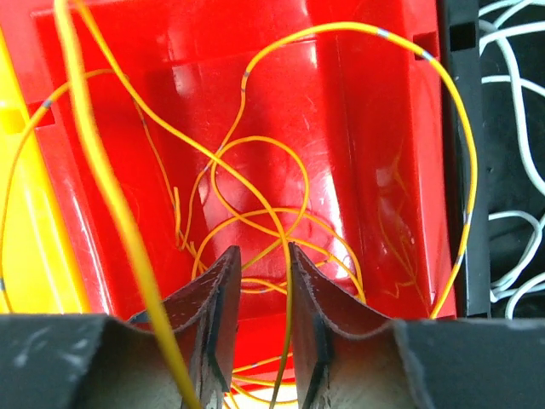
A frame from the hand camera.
Looking at the surface at (444, 248) and the surface at (496, 94), the one further back is the surface at (496, 94).
The camera sees the surface at (317, 295) at a depth of nine centimetres.
Between the surface at (444, 248) and the surface at (317, 295), the distance is five centimetres.
The distance from the camera to the surface at (42, 269) comes out to eleven centimetres.
